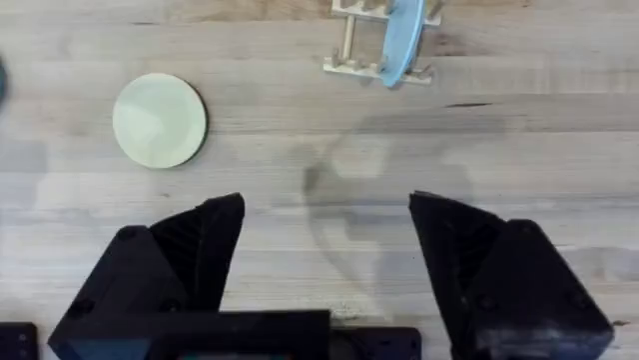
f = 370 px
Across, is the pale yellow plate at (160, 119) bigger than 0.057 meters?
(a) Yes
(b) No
(a) Yes

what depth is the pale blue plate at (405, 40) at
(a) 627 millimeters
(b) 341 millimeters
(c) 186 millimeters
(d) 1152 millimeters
(b) 341 millimeters

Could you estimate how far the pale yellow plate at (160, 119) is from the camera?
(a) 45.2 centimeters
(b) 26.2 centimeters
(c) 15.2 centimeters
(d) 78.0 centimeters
(a) 45.2 centimeters

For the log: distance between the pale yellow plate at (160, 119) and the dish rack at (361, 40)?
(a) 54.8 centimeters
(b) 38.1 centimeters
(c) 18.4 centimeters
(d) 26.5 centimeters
(d) 26.5 centimeters

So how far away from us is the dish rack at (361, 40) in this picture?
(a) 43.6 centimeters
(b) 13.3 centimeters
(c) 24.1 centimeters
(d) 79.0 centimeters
(a) 43.6 centimeters

